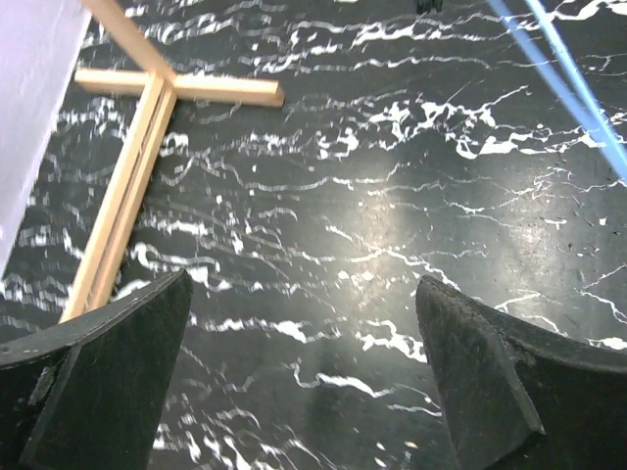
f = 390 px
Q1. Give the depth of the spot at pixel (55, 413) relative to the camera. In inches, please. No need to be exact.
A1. Approximately 3 inches.

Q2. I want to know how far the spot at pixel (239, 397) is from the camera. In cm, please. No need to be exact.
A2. Somewhere near 34 centimeters.

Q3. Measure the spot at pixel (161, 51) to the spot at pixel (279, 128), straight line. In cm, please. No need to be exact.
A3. 21 centimeters or so.

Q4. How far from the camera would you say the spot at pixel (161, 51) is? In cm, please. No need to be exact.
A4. Its depth is about 48 centimeters.

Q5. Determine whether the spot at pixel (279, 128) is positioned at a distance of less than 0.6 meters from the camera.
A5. Yes.

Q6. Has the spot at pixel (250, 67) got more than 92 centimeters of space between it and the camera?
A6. No.

